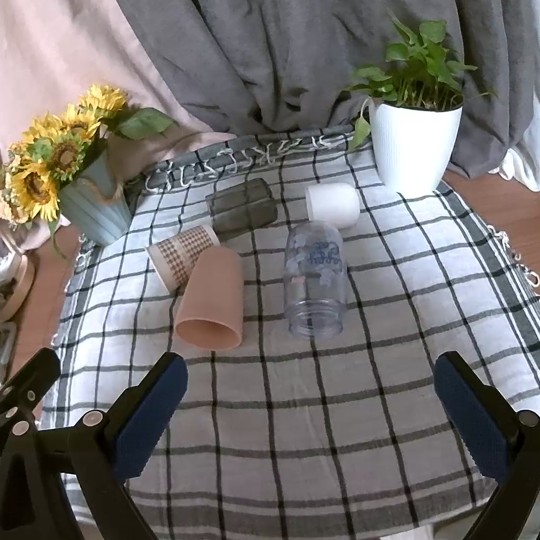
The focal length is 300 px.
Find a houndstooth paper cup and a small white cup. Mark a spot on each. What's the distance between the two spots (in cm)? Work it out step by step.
Houndstooth paper cup: pixel (173, 257), depth ≈ 35.1 cm
Small white cup: pixel (333, 204), depth ≈ 37.5 cm
Offset across the image ≈ 21.2 cm
Depth offset = 37.5 - 35.1 = 2.4 cm
Total distance = √(offset across the image² + depth offset²) = √(21.2² + 2.4²) = 21.3 cm
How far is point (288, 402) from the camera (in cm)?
28.1
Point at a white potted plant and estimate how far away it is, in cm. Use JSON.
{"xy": [415, 120], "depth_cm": 33.6}
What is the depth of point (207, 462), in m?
0.246
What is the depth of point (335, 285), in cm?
29.8
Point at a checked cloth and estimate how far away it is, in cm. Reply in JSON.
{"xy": [293, 442], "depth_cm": 25.4}
